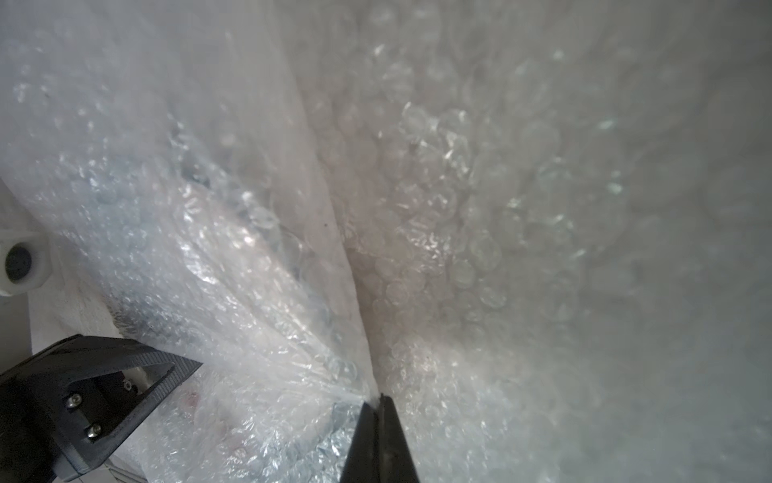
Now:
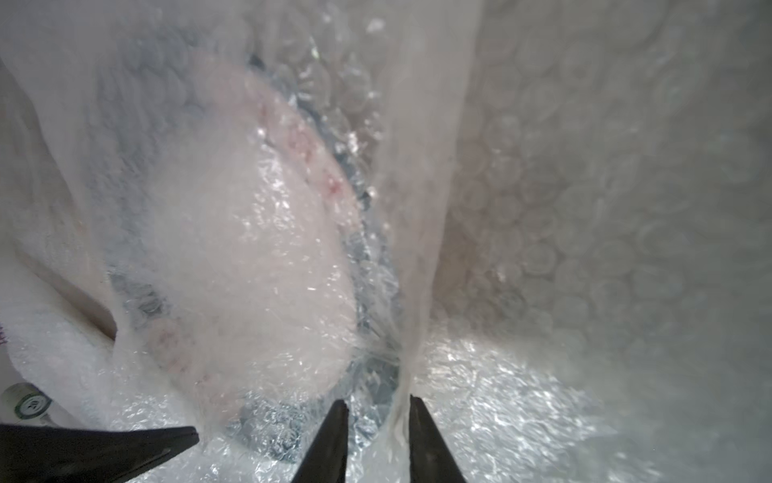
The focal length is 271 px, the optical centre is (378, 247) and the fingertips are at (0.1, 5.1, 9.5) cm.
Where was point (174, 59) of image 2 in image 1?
[124, 191]
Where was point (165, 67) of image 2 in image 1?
[118, 198]
